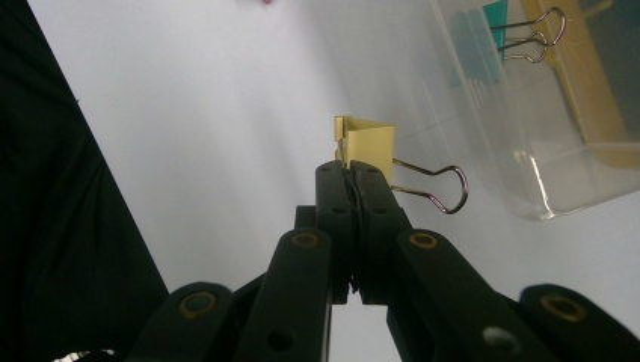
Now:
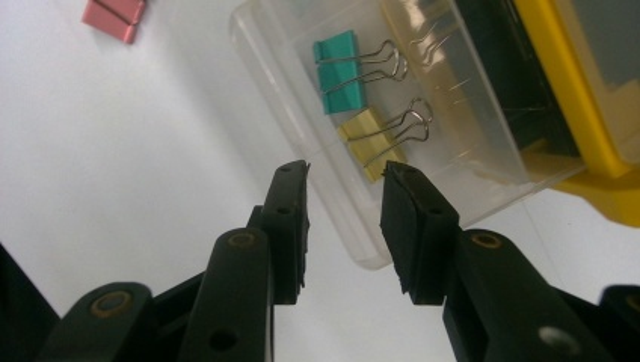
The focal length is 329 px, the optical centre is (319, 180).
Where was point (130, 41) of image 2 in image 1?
[266, 2]
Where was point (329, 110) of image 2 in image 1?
[464, 78]
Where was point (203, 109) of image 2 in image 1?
[324, 72]
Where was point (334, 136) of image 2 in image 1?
[450, 112]
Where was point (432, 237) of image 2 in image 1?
on the gripper
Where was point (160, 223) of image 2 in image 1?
[264, 181]
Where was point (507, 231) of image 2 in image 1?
[624, 234]
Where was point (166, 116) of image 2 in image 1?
[288, 76]
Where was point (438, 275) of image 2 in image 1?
on the gripper
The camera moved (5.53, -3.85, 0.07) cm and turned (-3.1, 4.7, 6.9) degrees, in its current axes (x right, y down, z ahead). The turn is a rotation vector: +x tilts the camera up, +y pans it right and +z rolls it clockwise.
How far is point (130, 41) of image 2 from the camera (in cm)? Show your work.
Same point in image 1: (266, 2)
Lens distortion: small
With the camera's turn undone = (266, 2) rotated by (3.1, -4.7, -6.9) degrees = (212, -16)
Shift in x = 212 − 130 = 82 px
Pixels from centre = 212 − 319 = -107 px
Depth = (focal length × move right − pixels from centre × move ahead) / shift = (329 × 5.53 − (-107) × 0.07) / 82 = (1819.37 − (-7.49)) / 82 = 1826.86 / 82 = 22.3 cm
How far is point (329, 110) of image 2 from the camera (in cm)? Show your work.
Same point in image 1: (464, 78)
Lens distortion: small
With the camera's turn undone = (464, 78) rotated by (3.1, -4.7, -6.9) degrees = (421, 47)
Shift in x = 421 − 329 = 92 px
Pixels from centre = 421 − 319 = 102 px
Depth = (focal length × move right − pixels from centre × move ahead) / shift = (329 × 5.53 − 102 × 0.07) / 92 = (1819.37 − 7.14) / 92 = 1812.23 / 92 = 19.7 cm
